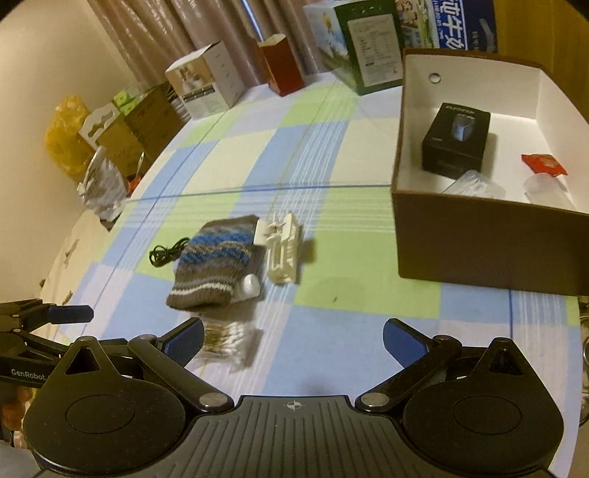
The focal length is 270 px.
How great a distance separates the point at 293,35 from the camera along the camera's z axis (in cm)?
114.8

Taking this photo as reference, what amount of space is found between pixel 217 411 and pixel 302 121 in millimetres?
528

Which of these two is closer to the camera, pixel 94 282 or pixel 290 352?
pixel 290 352

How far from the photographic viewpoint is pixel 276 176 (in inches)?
16.43

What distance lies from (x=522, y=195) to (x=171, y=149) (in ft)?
2.466

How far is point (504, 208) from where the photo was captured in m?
0.137

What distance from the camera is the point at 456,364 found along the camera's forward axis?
7.4 cm

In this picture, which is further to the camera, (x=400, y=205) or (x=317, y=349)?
(x=317, y=349)

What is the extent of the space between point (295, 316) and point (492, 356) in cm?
22.0

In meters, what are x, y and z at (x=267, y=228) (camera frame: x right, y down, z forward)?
(-0.028, -0.028, 0.297)

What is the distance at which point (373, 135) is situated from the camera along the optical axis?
39.9 centimetres

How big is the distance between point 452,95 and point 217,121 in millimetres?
553

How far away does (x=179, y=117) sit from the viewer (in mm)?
1369

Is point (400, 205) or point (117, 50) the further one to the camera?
point (117, 50)

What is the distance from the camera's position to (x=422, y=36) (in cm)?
40.9

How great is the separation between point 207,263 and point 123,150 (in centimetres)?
120.3

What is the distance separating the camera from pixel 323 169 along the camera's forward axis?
391 millimetres

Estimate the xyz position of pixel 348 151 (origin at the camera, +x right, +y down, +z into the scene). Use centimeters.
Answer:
(8.3, -15.8, 39.5)

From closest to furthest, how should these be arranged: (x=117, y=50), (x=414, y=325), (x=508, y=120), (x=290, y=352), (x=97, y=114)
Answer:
1. (x=414, y=325)
2. (x=290, y=352)
3. (x=508, y=120)
4. (x=97, y=114)
5. (x=117, y=50)

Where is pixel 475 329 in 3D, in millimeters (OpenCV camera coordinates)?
(163, 67, 201)

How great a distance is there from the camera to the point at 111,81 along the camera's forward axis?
1.361m

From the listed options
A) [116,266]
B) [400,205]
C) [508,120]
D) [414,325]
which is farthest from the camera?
[116,266]

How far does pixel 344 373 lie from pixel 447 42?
23.34 inches
